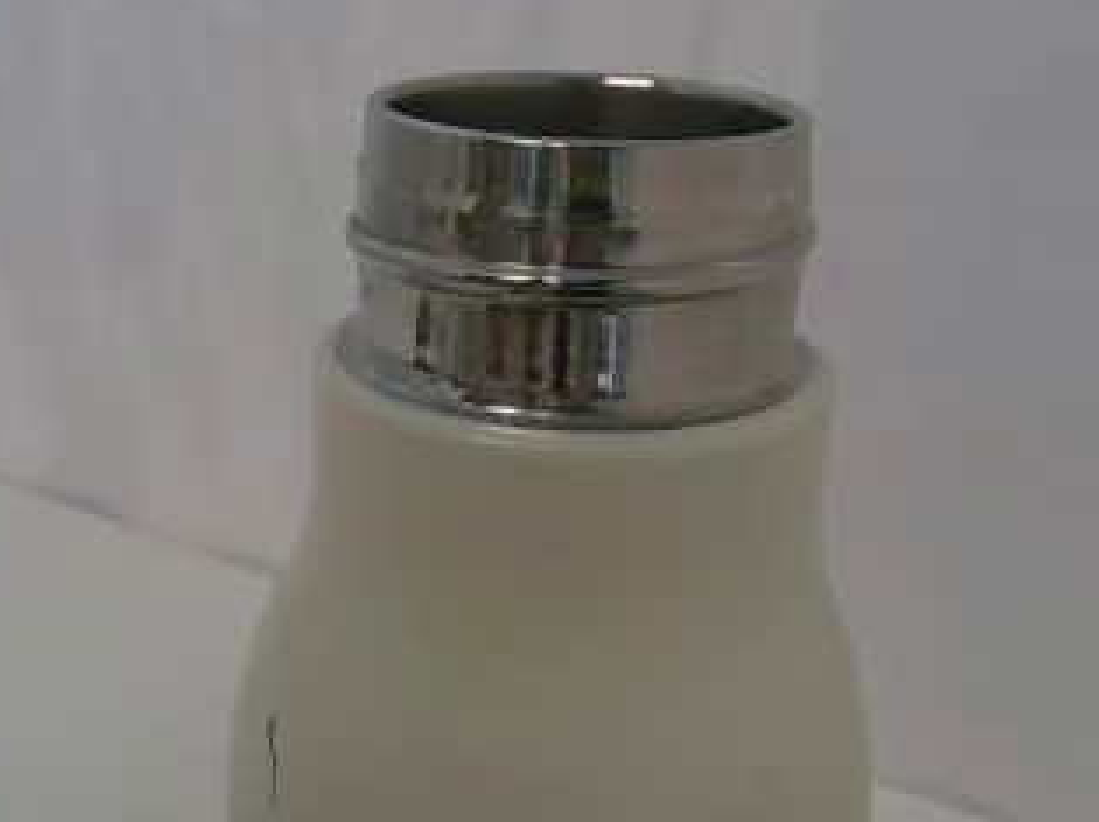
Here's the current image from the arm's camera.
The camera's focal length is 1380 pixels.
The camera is 0.268 meters above the table.
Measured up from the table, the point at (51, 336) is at 0.074 meters.
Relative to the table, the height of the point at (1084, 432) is 0.133 meters.
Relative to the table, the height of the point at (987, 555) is 0.090 meters.
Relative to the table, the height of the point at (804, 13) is 0.224 meters.
